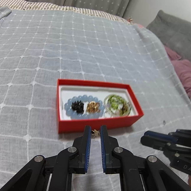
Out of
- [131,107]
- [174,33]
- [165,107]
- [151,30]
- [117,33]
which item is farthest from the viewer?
[151,30]

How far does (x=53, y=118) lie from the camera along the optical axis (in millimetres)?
203

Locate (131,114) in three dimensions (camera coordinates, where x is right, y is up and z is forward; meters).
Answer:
(0.083, -0.045, 0.234)

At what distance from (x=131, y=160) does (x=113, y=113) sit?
0.159 m

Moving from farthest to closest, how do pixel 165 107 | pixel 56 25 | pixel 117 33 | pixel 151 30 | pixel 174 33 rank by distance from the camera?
pixel 151 30, pixel 174 33, pixel 117 33, pixel 56 25, pixel 165 107

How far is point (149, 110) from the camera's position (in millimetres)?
321

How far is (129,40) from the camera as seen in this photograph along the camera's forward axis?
655mm

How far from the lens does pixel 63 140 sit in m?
0.181

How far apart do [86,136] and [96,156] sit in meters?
0.117

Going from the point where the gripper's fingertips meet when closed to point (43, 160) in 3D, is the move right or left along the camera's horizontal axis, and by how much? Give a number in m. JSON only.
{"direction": "left", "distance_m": 0.041}

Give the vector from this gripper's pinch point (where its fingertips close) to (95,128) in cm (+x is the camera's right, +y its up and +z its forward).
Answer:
(-0.2, -2.9, 7.6)

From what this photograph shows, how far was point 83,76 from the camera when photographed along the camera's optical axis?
0.318 metres

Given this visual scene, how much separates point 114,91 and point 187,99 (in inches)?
19.98

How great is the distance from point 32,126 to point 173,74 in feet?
2.367

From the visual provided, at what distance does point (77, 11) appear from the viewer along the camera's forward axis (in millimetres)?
620

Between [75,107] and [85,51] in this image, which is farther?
[85,51]

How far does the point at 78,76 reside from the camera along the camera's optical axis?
0.314 metres

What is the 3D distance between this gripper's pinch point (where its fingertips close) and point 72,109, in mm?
72

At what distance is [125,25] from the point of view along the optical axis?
0.710 metres

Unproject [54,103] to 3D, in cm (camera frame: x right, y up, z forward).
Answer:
(-9.3, -1.8, 22.5)

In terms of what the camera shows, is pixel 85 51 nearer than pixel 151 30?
Yes

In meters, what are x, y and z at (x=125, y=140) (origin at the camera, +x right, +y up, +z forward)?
(0.070, -0.104, 0.224)

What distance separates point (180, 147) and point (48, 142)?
8.55 inches

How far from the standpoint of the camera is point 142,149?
21.6cm

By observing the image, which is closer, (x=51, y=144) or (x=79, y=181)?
(x=79, y=181)

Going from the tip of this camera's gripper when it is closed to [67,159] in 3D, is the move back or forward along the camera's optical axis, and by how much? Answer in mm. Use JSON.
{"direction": "back", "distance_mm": 65}

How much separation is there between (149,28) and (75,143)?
5.478 ft
